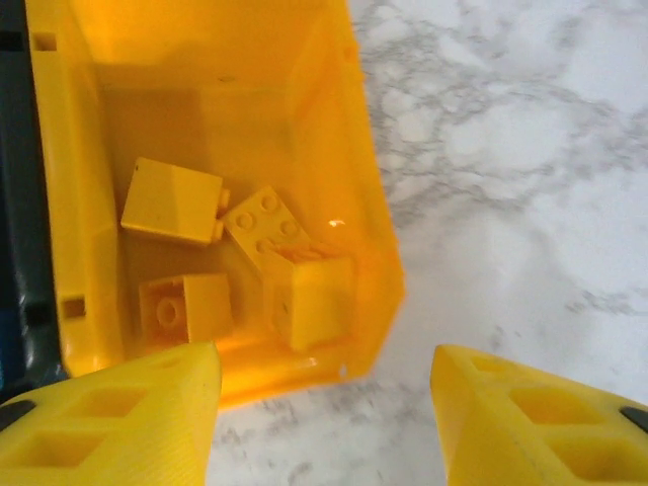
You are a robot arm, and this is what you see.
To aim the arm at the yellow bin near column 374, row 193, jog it 1.9 centimetres right and 0.8 centimetres up.
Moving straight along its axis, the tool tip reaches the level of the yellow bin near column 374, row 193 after 8.6 centimetres.
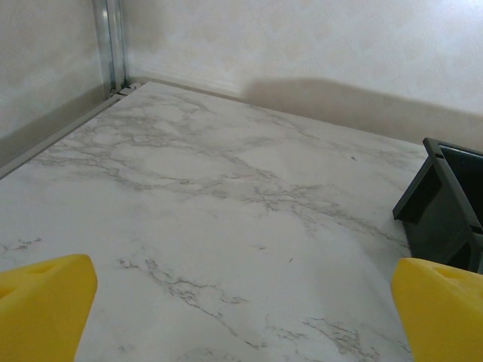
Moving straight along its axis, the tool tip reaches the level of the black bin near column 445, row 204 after 12.0 centimetres.
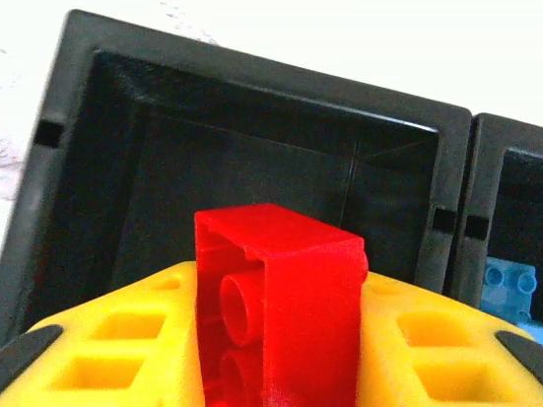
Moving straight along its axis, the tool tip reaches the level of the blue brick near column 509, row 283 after 5.8 centimetres.
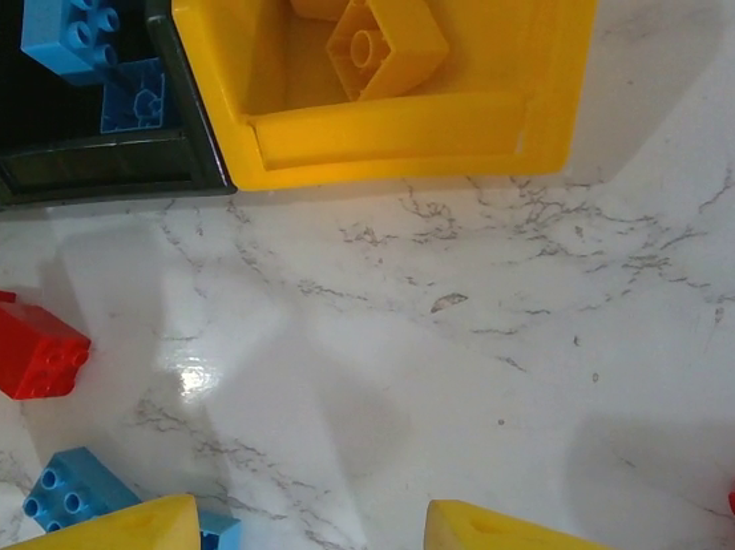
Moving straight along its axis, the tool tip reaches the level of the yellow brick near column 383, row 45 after 15.4 centimetres.
